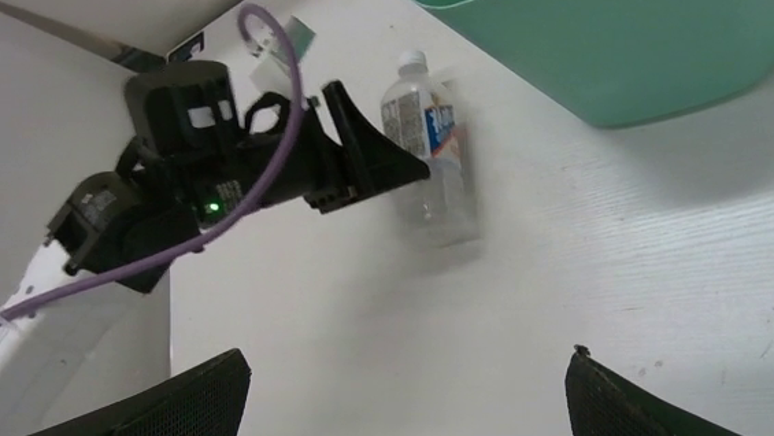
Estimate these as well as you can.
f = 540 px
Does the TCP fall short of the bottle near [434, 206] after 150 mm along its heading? yes
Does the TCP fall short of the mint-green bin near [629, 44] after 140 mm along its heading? yes
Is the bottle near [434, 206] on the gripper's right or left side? For the bottle near [434, 206], it's right.
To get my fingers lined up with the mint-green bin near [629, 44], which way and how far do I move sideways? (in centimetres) My estimate is 13.0 cm right.
